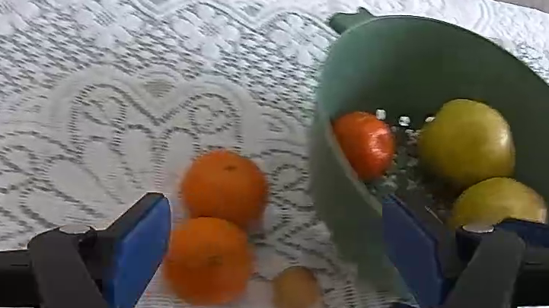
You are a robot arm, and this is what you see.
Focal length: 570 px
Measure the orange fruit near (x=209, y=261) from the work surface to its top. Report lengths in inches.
It's 1.5 in tall.
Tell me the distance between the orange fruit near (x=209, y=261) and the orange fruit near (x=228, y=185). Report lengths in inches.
Approximately 1.8 in.
